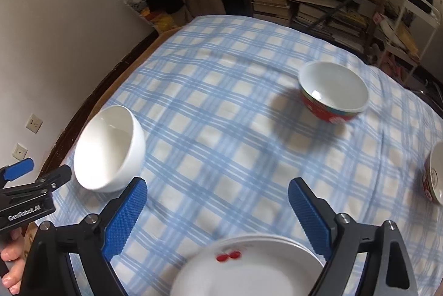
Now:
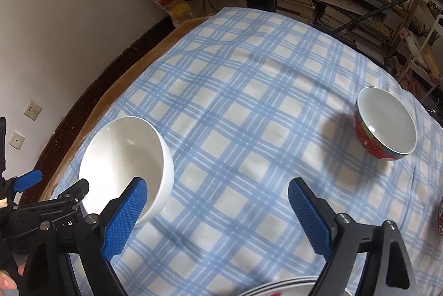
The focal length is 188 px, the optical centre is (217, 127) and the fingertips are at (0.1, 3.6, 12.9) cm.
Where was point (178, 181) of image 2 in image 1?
[150, 154]
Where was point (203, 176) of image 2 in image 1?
[169, 148]
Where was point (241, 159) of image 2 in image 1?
[199, 132]
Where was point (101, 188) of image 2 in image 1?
[91, 175]
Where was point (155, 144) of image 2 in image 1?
[131, 124]
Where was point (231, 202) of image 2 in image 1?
[190, 167]
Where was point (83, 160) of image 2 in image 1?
[75, 153]
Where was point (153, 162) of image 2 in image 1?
[129, 139]
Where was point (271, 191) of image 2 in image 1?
[224, 155]
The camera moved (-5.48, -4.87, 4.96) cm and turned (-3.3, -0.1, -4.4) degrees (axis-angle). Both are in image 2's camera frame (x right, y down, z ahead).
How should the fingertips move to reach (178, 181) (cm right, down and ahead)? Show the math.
In image 1: (150, 154)
Lens distortion: small
Corrected for the turn = (150, 154) rotated by (3.3, 0.1, 4.4) degrees = (149, 138)
Disparity in y = 138 - 181 = -43 px
Pixels from centre = 138 - 127 = 11 px
Depth = (focal length * move down - pixels from centre * move ahead) / disparity = (188 * (-4.87) - 11 * 4.96) / (-43) = (-915.56 - 54.56) / (-43) = -970.12 / (-43) = 22.6 cm
Right of the camera ~ -5.0 cm
Down from the camera ~ 6.7 cm
From the fingertips = (right, down, depth) - fingertips = (-5.0, 6.7, 22.6) - (0.1, 3.6, 12.9) = (-5.1, 3.1, 9.7) cm
Between the fingers? no
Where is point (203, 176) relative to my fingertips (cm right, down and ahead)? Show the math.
In image 1: (169, 148)
Lens distortion: small
Corrected for the turn = (169, 148) rotated by (3.3, 0.1, 4.4) degrees = (169, 133)
Disparity in y = 133 - 176 = -43 px
Pixels from centre = 133 - 127 = 6 px
Depth = (focal length * move down - pixels from centre * move ahead) / disparity = (188 * (-4.87) - 6 * 4.96) / (-43) = (-915.56 - 29.76) / (-43) = -945.32 / (-43) = 22.0 cm
Right of the camera ~ -1.7 cm
Down from the camera ~ 5.9 cm
From the fingertips = (right, down, depth) - fingertips = (-1.7, 5.9, 22.0) - (0.1, 3.6, 12.9) = (-1.8, 2.3, 9.1) cm
Between the fingers? no
